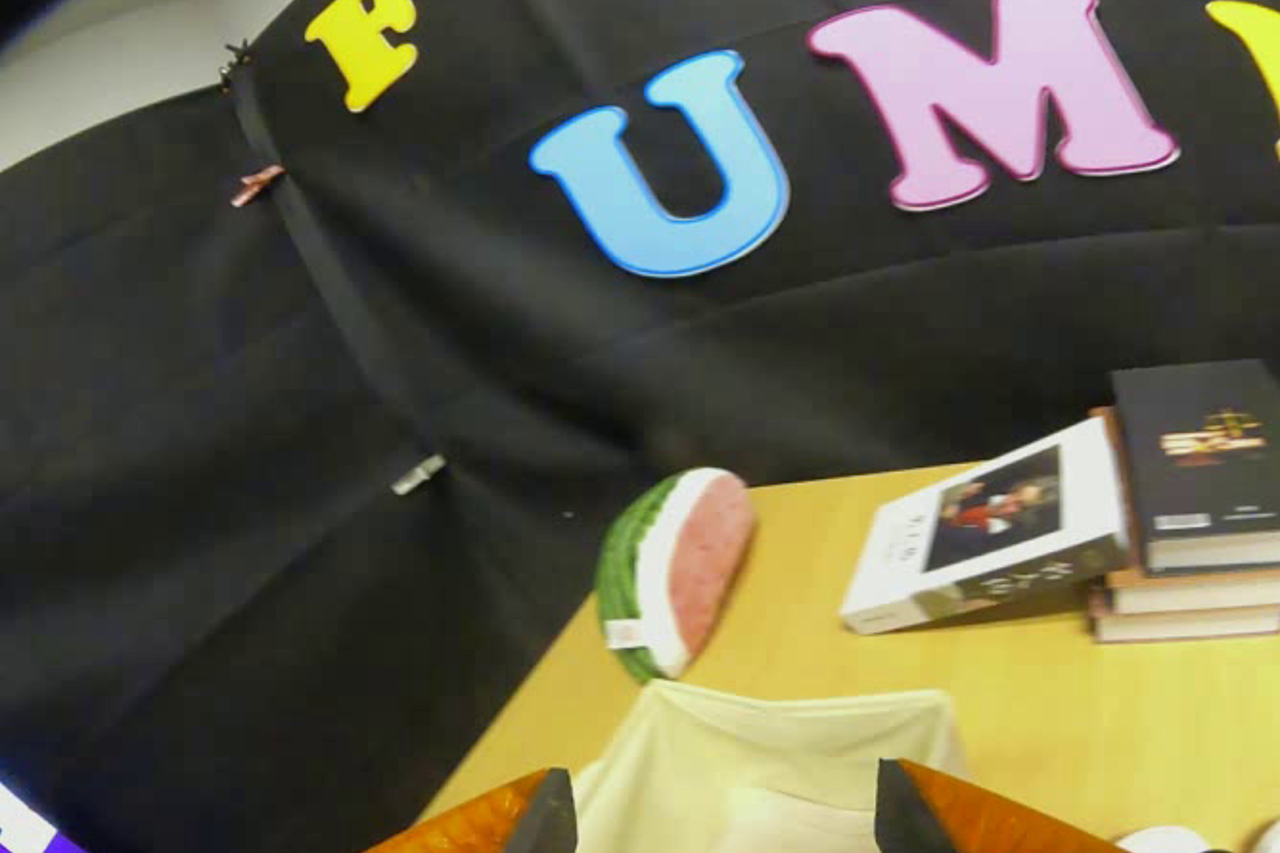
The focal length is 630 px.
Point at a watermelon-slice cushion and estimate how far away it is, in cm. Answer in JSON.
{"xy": [677, 570], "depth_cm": 61.4}
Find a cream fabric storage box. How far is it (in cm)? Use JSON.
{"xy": [754, 842], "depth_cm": 39.9}
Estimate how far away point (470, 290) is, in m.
0.826
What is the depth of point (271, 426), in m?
0.821
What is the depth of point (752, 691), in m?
0.560
